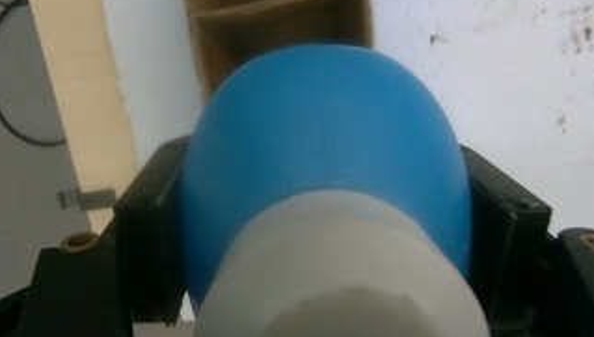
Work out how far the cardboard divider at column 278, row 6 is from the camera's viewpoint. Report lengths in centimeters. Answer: 22 centimeters
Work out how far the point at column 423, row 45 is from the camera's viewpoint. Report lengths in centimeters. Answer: 38 centimeters
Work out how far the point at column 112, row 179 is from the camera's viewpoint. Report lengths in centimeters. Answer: 43 centimeters
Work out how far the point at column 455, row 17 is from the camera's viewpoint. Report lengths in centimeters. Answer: 37 centimeters
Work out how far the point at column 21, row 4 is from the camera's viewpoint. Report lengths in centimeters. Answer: 98 centimeters
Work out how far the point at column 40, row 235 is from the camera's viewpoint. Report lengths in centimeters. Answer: 114 centimeters
